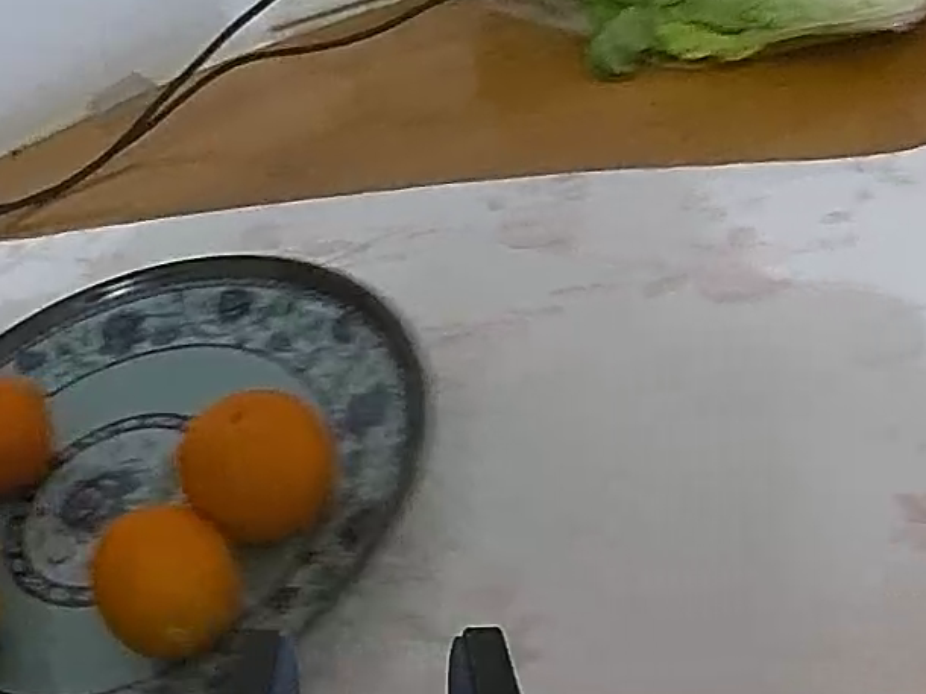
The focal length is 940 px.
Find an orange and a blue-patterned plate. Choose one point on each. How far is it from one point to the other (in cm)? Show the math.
Orange: at (254, 462), depth ~ 20.1 cm
Blue-patterned plate: at (152, 347), depth ~ 29.1 cm
Offset in the image plane ~ 5.5 cm
Depth offset = 29.1 - 20.1 = 9.0 cm
Distance = sqrt(offset in the image plane**2 + depth offset**2) = sqrt(5.5**2 + 9.0**2) = 10.5 cm
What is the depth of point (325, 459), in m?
0.21
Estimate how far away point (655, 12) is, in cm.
38.0
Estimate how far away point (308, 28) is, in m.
0.52
